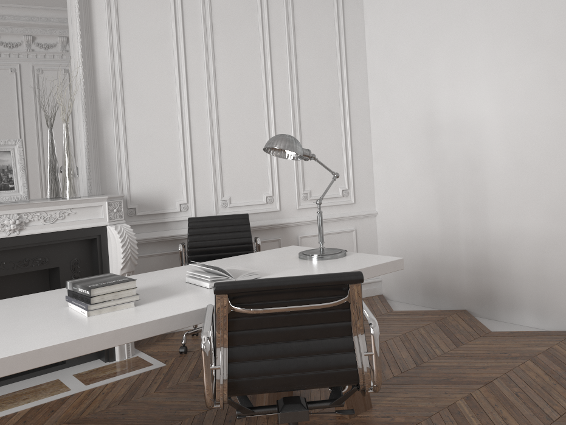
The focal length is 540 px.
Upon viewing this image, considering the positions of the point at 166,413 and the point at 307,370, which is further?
the point at 166,413

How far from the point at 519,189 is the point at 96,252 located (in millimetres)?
3099

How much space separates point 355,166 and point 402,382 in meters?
2.35

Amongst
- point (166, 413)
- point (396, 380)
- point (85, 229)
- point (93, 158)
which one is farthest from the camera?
point (93, 158)

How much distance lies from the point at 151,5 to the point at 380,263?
2.84 meters

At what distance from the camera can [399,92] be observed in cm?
475

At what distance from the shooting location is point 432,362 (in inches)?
134

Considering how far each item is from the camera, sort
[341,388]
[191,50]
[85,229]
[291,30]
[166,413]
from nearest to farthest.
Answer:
[341,388] < [166,413] < [85,229] < [191,50] < [291,30]

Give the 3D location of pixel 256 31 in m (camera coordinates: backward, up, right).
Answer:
(-4.55, 1.56, -0.23)

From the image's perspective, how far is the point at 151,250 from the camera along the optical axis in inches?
169

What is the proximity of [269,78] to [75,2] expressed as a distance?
5.39 ft

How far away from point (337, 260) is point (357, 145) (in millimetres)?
2313

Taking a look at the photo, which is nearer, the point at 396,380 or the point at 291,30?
the point at 396,380

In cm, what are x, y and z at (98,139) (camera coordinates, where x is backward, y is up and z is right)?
(-409, 56, -141)

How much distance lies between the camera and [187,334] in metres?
3.88

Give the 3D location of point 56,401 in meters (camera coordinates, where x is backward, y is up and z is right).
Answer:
(-3.19, -1.09, -1.31)

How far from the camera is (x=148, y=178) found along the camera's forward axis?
14.0ft

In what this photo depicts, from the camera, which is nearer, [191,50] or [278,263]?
[278,263]

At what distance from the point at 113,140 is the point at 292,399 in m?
2.82

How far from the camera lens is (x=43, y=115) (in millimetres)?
3789

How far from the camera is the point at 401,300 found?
5008mm

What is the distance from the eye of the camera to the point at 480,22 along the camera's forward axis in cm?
409

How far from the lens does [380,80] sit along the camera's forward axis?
16.1ft
